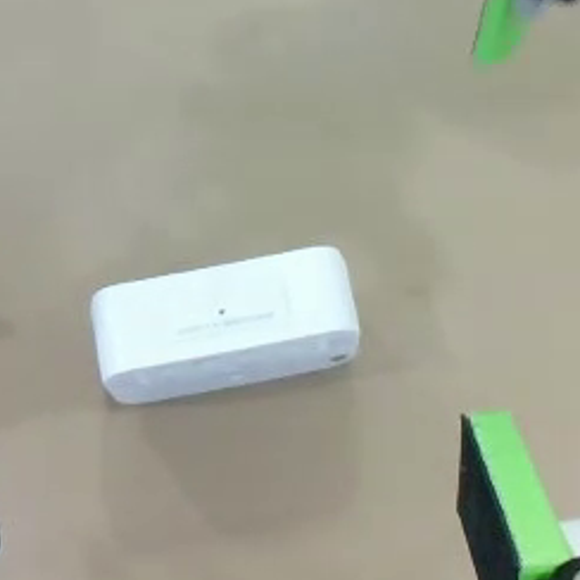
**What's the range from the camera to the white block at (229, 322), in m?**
It's about 0.427 meters away.

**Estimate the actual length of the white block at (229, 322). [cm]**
Estimated 13.3 centimeters.

